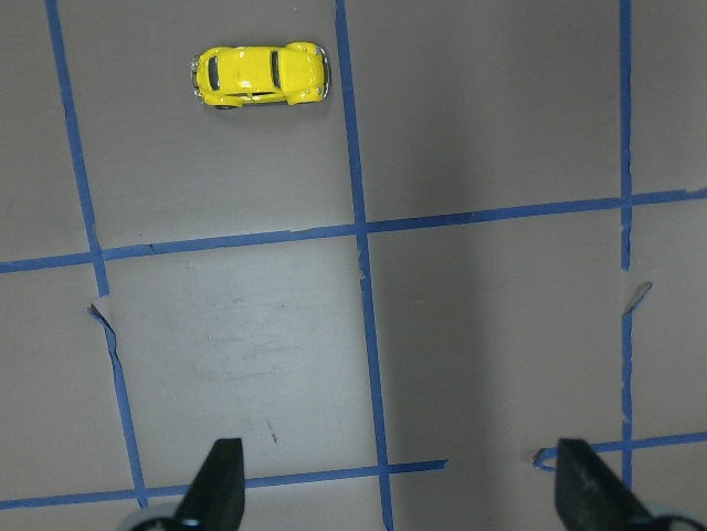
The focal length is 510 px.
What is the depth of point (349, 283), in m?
0.475
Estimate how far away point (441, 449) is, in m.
0.506
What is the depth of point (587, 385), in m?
0.496
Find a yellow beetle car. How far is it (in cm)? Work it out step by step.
Pixel: (232, 77)
Edge pixels: (192, 79), (330, 71)
Size in pixels = √((330 - 192)² + (79 - 71)²) = 138 px
Actual size ≈ 11.6 cm
Distance from the camera = focal length · actual size / size in pixels = 510 · 11.6 / 138 = 42.9 cm
